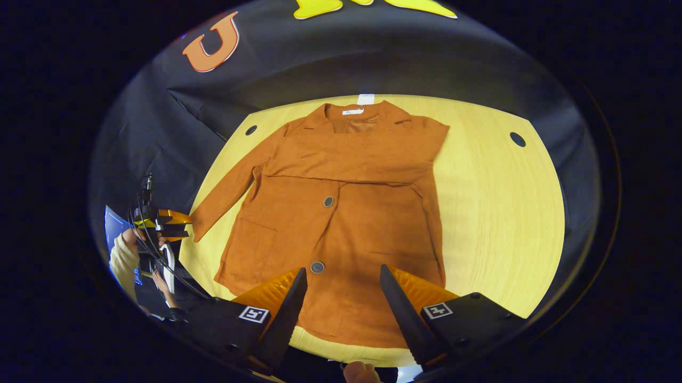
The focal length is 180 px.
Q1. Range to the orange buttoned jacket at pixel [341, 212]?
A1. 0.284 metres

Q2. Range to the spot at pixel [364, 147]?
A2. 0.330 metres

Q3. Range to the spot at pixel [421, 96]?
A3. 0.390 metres

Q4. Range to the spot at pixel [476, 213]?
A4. 0.227 metres

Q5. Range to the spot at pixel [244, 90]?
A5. 0.414 metres

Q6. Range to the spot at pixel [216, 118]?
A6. 0.578 metres

